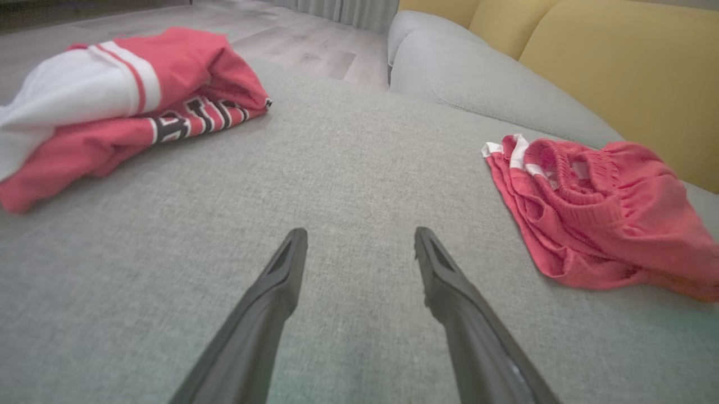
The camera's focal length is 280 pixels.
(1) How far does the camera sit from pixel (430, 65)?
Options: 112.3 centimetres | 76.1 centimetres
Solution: 76.1 centimetres
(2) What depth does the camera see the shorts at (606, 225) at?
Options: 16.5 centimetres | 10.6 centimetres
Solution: 16.5 centimetres
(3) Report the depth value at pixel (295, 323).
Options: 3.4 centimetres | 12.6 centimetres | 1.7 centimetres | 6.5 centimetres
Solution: 12.6 centimetres
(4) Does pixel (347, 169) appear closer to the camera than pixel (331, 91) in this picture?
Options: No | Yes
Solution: Yes
